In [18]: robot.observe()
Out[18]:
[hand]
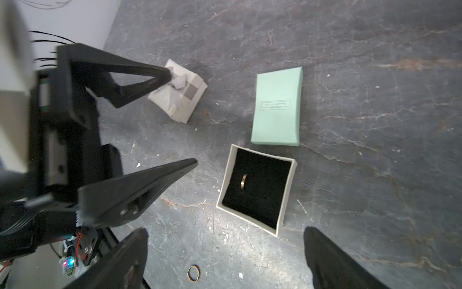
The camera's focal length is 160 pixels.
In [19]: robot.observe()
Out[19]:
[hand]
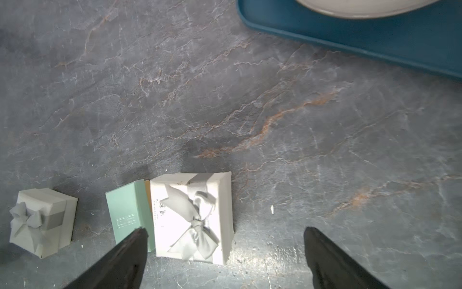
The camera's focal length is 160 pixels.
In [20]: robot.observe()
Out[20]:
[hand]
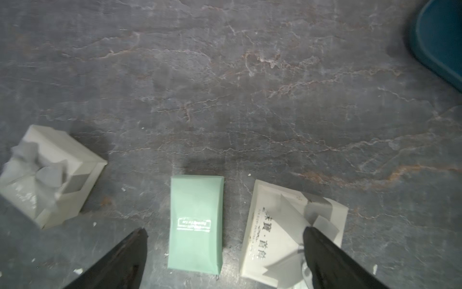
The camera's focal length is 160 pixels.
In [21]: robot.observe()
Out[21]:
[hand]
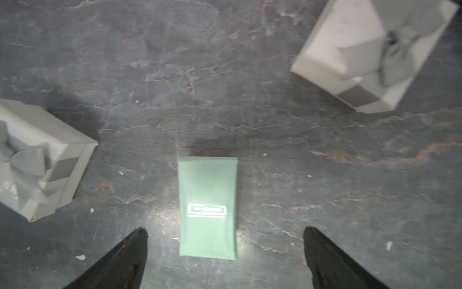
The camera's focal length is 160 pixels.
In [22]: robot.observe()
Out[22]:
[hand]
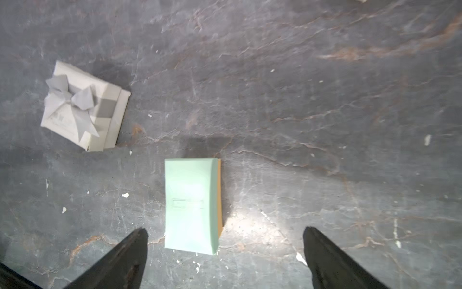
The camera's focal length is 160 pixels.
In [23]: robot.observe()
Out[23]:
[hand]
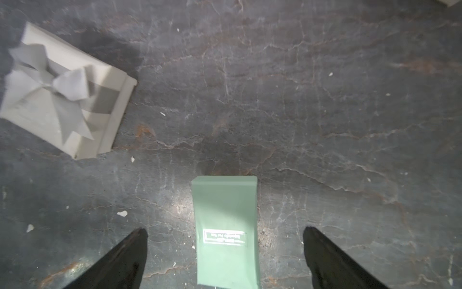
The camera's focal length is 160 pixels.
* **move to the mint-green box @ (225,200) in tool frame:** 2 mm left, 1 mm up, 25 mm forward.
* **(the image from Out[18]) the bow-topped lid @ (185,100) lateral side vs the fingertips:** Left.
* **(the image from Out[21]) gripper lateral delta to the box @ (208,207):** 16 mm left.
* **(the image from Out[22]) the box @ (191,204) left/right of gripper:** Left.
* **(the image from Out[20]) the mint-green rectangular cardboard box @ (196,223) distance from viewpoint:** 150 mm.
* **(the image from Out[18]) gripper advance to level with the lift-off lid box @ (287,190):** 69 mm.
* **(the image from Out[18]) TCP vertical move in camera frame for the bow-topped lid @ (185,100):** Up.
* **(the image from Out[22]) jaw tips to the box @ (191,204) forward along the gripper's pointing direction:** 49 mm.
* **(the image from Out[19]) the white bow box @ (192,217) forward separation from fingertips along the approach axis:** 42 mm.
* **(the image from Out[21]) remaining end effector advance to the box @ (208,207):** 37 mm.
